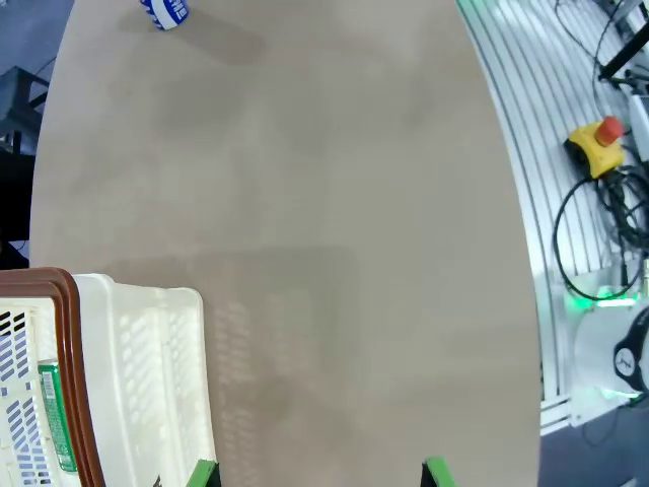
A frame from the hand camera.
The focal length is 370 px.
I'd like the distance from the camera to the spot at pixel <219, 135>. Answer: The spot at pixel <219, 135> is at a depth of 33.2 centimeters.
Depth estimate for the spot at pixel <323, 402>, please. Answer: Relative to the camera, the spot at pixel <323, 402> sits at a depth of 33.5 centimeters.
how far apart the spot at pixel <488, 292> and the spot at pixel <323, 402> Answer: Measured point to point, the spot at pixel <488, 292> and the spot at pixel <323, 402> are 19.9 centimeters apart.
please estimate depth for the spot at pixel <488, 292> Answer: Measured from the camera, the spot at pixel <488, 292> is 35.2 centimeters away.
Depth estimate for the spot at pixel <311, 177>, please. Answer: From the lens, the spot at pixel <311, 177> is about 33.8 centimeters away.
